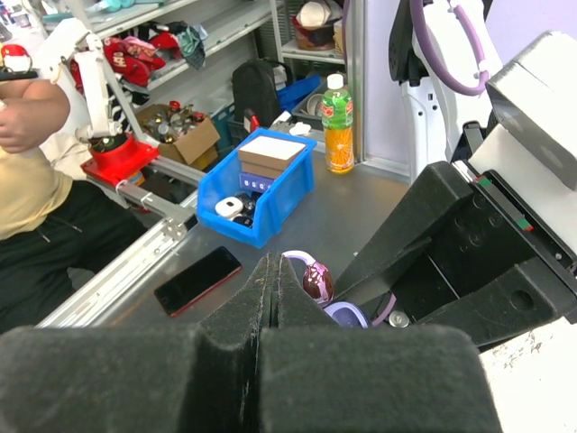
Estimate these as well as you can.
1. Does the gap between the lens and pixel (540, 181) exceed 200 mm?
nope
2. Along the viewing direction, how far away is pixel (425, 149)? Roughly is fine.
Looks like 47 cm.
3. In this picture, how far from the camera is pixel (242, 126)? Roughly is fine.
The depth is 219 cm.
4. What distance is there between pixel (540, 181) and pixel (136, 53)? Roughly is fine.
Just about 194 cm.
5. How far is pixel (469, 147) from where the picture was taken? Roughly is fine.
27 cm from the camera.
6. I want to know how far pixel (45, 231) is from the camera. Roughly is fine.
Close to 84 cm.
